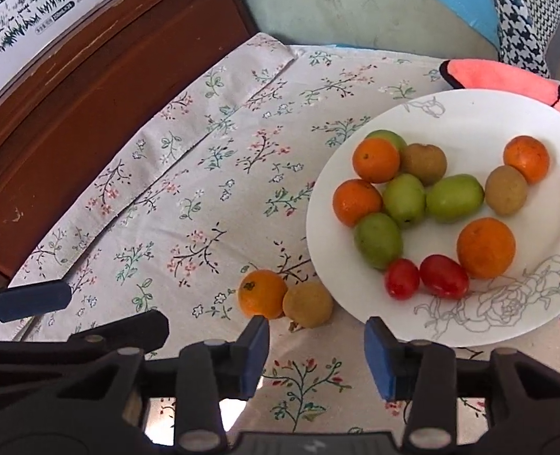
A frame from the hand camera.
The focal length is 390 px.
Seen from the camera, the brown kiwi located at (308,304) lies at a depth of 21.6 cm.
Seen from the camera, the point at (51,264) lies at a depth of 35.8 cm.
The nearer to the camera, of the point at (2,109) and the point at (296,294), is the point at (296,294).
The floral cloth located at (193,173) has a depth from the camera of 38.1 cm.
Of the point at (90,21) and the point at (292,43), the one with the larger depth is the point at (292,43).
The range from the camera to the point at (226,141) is 39.5 cm.
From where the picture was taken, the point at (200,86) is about 42.9 cm away.
